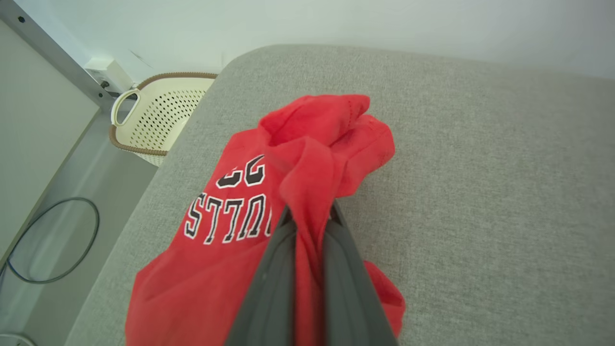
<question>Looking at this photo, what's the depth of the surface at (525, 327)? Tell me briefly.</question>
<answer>From the lens, the surface at (525, 327) is about 11.6 centimetres away.</answer>
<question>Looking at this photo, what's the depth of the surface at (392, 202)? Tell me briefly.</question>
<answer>From the lens, the surface at (392, 202) is about 15.9 centimetres away.</answer>
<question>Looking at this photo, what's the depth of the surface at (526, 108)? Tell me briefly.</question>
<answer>From the lens, the surface at (526, 108) is about 19.3 centimetres away.</answer>
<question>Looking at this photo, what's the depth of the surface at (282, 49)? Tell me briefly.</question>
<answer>From the lens, the surface at (282, 49) is about 28.9 centimetres away.</answer>
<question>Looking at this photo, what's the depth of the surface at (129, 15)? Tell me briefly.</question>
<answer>From the lens, the surface at (129, 15) is about 43.6 centimetres away.</answer>
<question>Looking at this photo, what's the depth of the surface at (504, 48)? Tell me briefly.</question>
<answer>From the lens, the surface at (504, 48) is about 32.1 centimetres away.</answer>
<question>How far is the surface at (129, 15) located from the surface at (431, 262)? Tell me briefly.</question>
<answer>The surface at (129, 15) and the surface at (431, 262) sit about 62.1 centimetres from each other.</answer>
